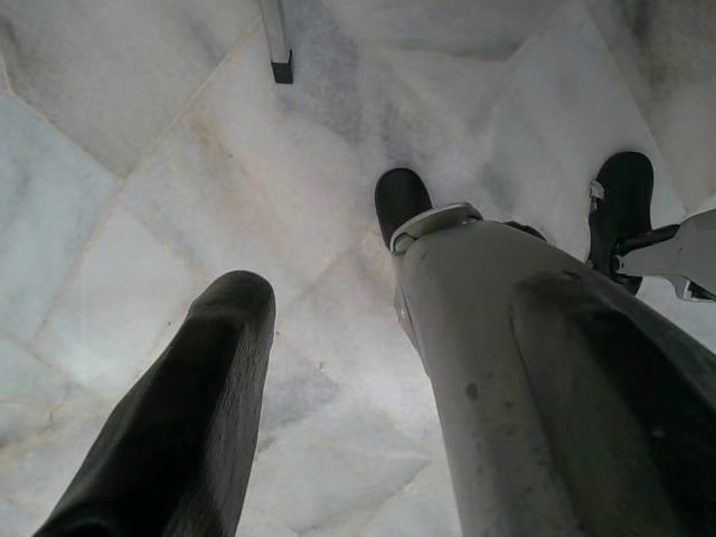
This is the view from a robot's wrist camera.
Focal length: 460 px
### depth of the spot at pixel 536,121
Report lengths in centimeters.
55.2 cm

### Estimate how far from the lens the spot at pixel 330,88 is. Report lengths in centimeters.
54.3 cm

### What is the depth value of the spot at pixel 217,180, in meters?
0.569 m

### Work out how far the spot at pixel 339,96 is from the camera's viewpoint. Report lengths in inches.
21.4 in

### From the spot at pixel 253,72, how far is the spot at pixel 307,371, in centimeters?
39.1 cm

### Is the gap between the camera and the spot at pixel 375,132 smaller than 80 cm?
Yep

